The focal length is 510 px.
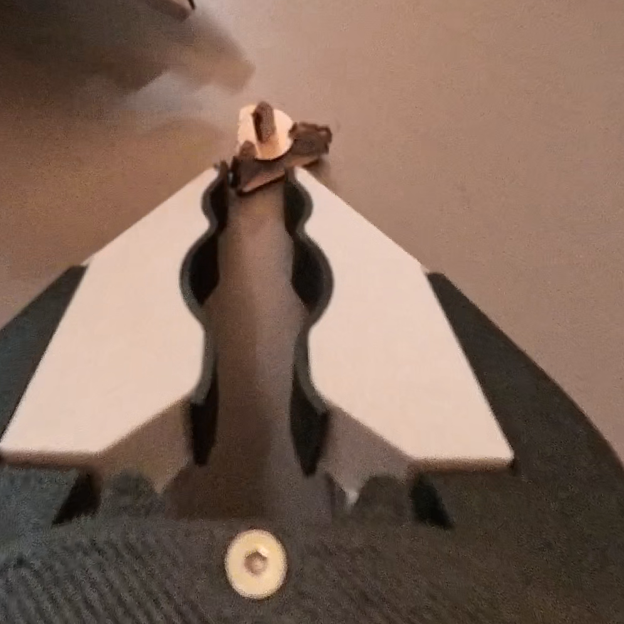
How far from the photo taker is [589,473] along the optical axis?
0.232 ft

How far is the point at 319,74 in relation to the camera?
15.9 cm

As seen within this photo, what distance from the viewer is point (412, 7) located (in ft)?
0.539

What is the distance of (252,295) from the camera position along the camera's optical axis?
0.498ft

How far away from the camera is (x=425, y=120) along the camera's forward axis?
0.162 m

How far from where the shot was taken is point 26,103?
0.482 feet

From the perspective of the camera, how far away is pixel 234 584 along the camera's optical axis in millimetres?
54

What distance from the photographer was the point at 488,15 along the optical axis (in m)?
0.167

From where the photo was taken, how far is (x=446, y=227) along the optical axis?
0.525 feet

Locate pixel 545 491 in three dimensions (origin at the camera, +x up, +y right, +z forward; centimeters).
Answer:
(-2.0, 2.7, 6.9)
